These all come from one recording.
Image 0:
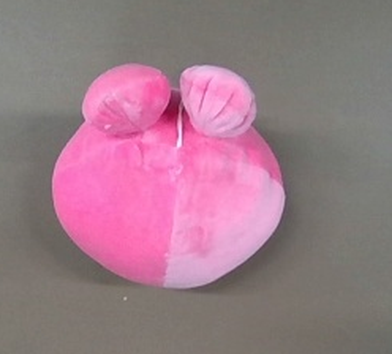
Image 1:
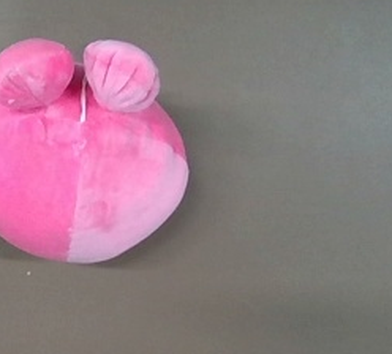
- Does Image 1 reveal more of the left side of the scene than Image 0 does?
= no
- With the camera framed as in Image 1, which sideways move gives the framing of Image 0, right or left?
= left
